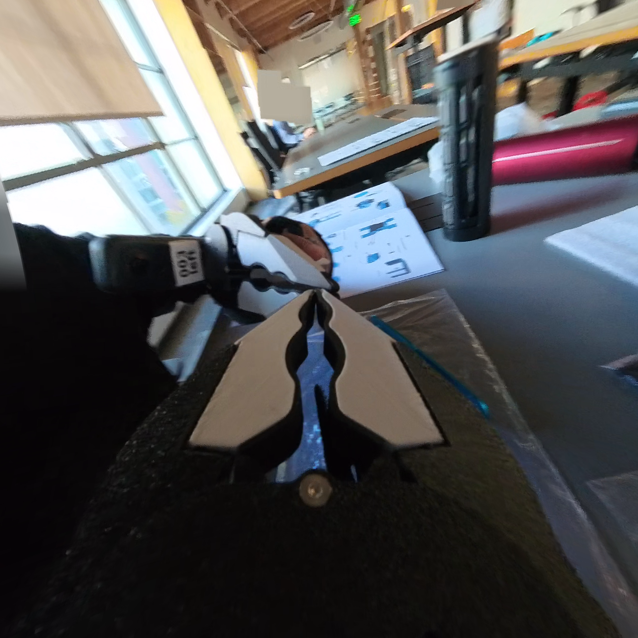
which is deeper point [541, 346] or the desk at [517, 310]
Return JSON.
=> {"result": "desk at [517, 310]"}
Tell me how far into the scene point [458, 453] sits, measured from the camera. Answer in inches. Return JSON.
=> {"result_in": 2.4}
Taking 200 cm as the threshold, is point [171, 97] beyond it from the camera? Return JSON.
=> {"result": true}
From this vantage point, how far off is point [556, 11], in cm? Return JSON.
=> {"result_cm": 404.0}
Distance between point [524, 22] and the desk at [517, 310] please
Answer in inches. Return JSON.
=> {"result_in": 291.6}
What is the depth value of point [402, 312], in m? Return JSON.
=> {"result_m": 0.282}
